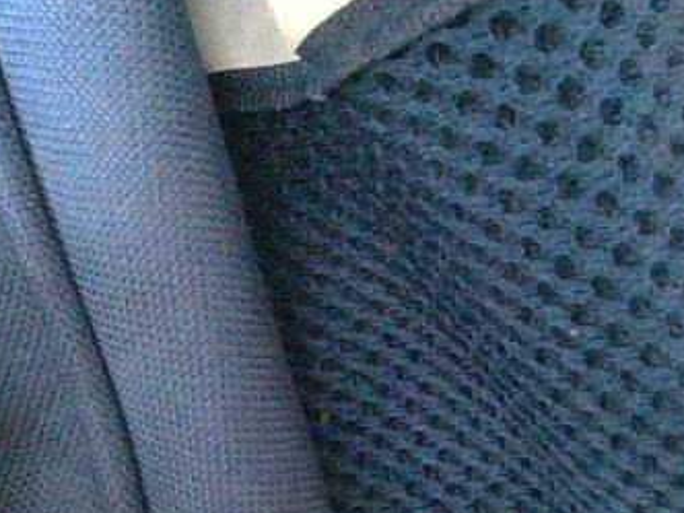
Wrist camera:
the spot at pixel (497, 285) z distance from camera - 80 millimetres
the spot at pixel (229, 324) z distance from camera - 83 millimetres
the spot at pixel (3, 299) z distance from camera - 89 millimetres
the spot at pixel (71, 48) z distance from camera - 80 millimetres
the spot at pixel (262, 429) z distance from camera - 85 millimetres
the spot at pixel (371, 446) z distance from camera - 92 millimetres
